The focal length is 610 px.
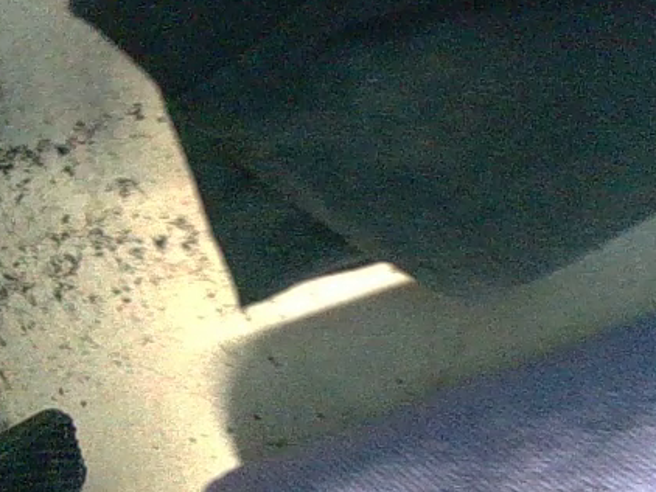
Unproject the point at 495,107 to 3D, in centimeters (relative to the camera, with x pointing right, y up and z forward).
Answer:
(3.1, 2.6, 11.1)

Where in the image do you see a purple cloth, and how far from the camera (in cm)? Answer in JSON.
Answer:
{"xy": [565, 485], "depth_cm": 10.7}

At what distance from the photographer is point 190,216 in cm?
13.7

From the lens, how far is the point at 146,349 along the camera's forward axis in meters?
0.146

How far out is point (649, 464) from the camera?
10.4 cm

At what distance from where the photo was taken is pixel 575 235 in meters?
0.119

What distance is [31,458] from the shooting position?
87 millimetres

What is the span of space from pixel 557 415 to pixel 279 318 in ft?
0.209

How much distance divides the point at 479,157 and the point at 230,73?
0.048m

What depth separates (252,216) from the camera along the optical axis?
0.396 feet

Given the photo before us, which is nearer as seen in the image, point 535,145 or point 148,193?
point 535,145

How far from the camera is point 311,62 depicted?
0.361ft

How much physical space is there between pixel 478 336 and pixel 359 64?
0.223ft

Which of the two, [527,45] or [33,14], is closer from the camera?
[527,45]

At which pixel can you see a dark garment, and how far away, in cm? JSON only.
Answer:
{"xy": [518, 98], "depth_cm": 11.1}

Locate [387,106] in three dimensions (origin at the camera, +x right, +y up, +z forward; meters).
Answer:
(0.011, 0.025, 0.110)

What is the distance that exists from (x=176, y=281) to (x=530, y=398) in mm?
81

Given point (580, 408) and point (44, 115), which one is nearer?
point (580, 408)

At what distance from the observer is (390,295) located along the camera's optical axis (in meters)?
0.138
